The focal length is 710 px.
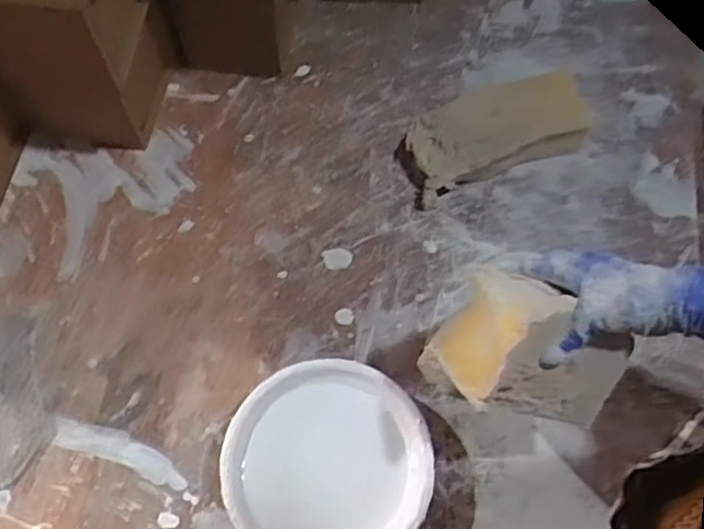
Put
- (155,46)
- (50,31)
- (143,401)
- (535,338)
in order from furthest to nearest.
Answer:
(155,46) > (143,401) > (50,31) > (535,338)

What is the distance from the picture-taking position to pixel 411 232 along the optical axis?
72.5 cm

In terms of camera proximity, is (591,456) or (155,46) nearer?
(591,456)

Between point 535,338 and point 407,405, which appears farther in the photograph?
point 407,405

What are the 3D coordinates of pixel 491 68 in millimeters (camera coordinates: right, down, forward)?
(155, -218, 784)

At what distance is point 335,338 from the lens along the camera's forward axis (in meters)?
0.688

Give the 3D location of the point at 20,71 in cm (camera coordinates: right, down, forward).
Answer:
(-30.9, -17.9, 65.8)

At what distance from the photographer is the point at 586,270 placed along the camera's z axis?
0.500 meters

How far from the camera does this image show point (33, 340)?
671mm

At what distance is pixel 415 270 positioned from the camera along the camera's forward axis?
70.9cm

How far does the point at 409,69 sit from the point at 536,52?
14.5cm

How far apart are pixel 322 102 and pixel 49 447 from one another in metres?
0.443

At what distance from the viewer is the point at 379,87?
78.9 centimetres

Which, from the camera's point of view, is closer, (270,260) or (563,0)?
(270,260)

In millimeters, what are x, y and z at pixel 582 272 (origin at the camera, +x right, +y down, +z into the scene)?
(164, 6, 502)

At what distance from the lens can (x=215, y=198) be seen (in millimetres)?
743

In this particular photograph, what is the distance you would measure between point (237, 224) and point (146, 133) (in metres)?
0.145

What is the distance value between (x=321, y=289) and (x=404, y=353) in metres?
0.105

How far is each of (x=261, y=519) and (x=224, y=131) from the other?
1.349 ft

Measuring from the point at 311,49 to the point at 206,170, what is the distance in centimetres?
18.6

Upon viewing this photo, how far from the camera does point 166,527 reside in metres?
0.626

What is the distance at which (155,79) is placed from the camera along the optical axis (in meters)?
0.767

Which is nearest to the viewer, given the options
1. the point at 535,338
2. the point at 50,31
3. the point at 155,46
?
the point at 535,338
